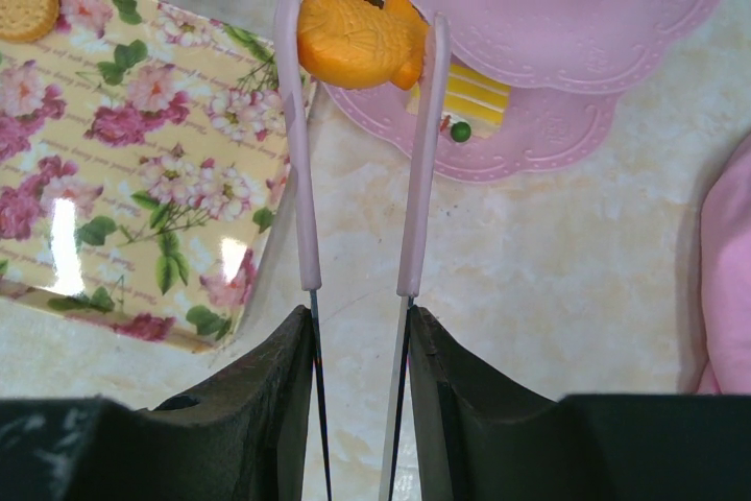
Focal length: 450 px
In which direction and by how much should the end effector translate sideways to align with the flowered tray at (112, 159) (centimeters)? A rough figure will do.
17 cm to the left, approximately.

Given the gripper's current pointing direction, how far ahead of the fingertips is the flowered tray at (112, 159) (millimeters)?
Approximately 156 mm.

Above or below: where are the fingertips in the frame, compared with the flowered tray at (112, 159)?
In the frame, the fingertips are below the flowered tray at (112, 159).

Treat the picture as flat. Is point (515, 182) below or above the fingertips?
Point (515, 182) appears above the fingertips in the picture.

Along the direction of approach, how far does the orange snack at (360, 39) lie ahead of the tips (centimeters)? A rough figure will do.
5 cm.

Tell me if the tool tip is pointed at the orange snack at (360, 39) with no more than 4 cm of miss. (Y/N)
N

